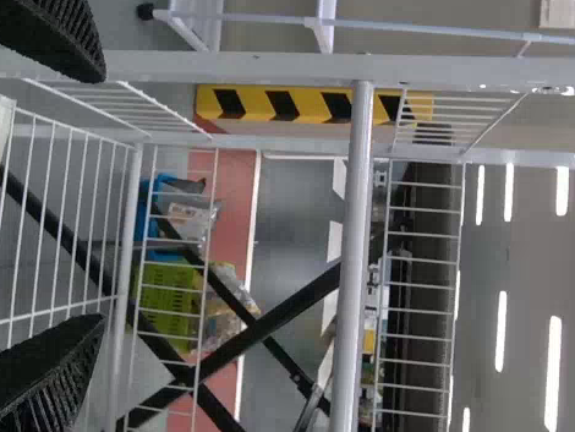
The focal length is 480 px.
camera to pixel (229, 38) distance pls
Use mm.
1653 mm
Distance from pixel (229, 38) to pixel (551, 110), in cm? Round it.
107 cm
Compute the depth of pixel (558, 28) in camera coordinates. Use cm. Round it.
143 cm
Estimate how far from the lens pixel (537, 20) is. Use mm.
1441 mm
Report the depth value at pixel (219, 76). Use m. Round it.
0.28 m
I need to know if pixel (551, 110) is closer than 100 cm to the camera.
no
